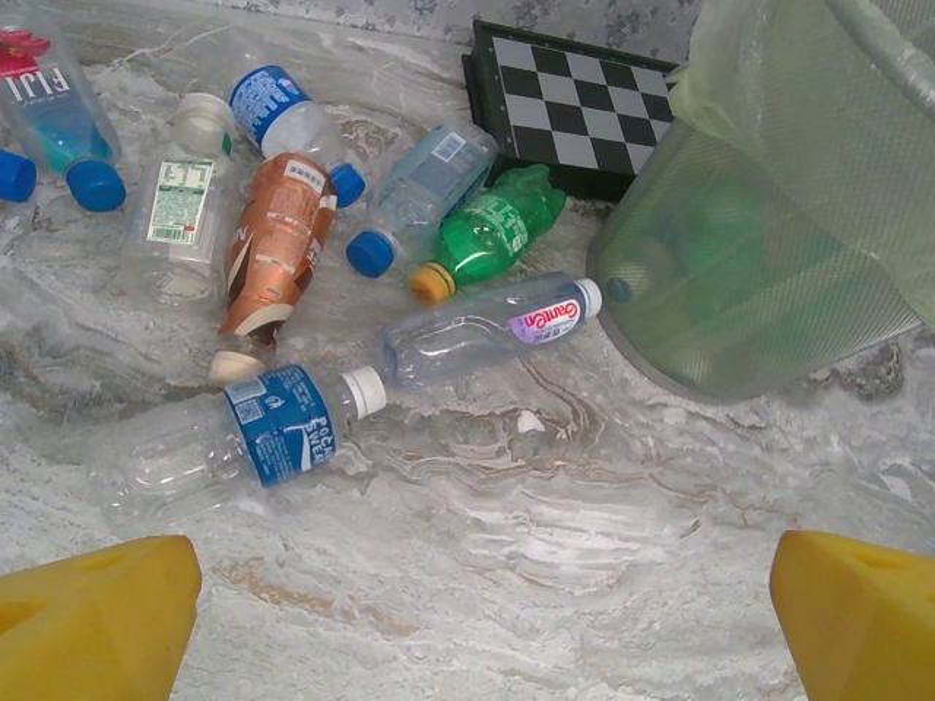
The span of the blue-labelled bottle seen at <443, 171> from edge to edge is 2.1 inches.
The span of the yellow cap seen at <433, 285> from edge to edge is 1.2 inches.
The nearer to the camera, of the checkered board and the blue-labelled bottle seen at <443, 171>, is the blue-labelled bottle.
The actual distance between the checkered board seen at <576, 108> and the yellow cap seen at <433, 285> is close to 10.7 inches.
